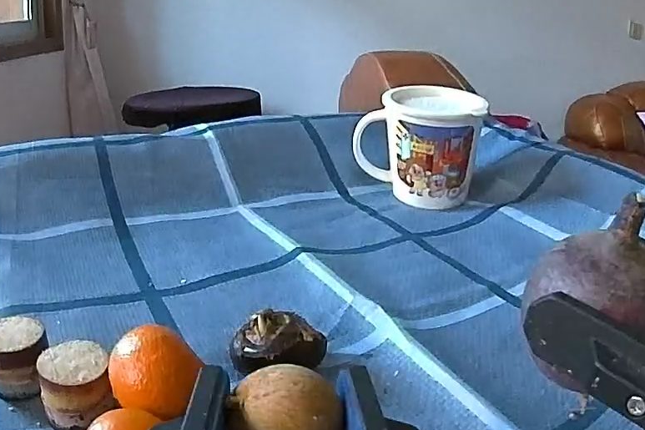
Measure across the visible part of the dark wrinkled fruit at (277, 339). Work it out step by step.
Physical size ≈ 4.5 cm
Opposite edges: (230, 343), (325, 336)
Apparent size = √((325 - 230)² + (343 - 336)²) = 95 px
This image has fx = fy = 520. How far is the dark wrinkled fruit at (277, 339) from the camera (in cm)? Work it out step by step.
Distance from the camera = focal length × physical size / apparent size = 520 × 4.5 / 95 = 24.6 cm
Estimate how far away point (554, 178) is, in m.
0.43
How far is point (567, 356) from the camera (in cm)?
11.2
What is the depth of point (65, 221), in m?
0.39
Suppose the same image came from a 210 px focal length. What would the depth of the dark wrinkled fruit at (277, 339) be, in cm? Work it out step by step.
Distance from the camera = focal length × physical size / apparent size = 210 × 4.5 / 95 = 9.9 cm
